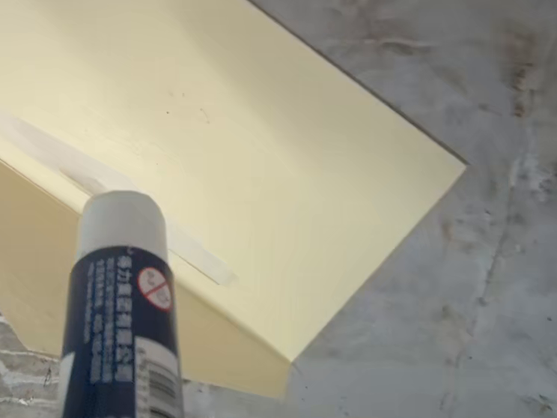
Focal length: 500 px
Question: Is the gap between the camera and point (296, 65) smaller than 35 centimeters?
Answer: Yes

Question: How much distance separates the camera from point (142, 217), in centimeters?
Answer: About 11.9 centimeters

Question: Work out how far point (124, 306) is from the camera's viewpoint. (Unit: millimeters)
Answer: About 99 millimeters

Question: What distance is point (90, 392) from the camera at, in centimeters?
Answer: About 8.6 centimeters

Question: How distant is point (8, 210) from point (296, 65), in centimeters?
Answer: About 13.6 centimeters

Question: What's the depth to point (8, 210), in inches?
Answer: About 8.0 inches

